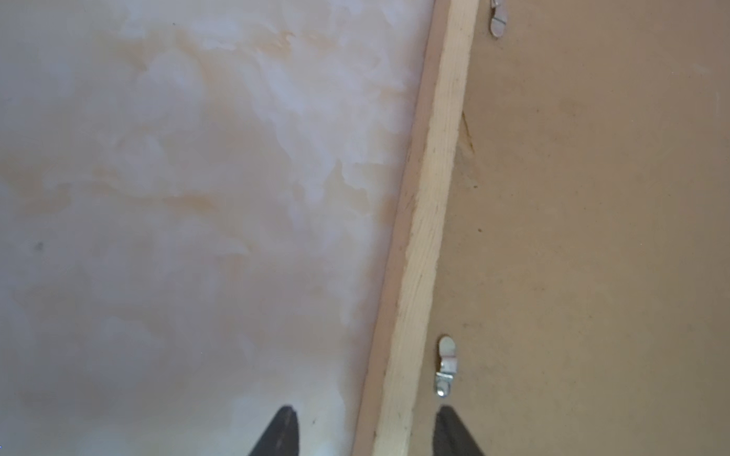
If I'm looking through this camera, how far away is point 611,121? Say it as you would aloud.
Twenty centimetres
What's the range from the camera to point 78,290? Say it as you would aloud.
Twelve centimetres
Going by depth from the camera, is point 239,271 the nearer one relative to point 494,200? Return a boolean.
True
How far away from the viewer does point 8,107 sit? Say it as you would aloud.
Twelve centimetres
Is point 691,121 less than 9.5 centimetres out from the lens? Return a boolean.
False
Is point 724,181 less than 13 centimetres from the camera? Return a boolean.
False
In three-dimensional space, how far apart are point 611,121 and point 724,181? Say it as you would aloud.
Nine centimetres
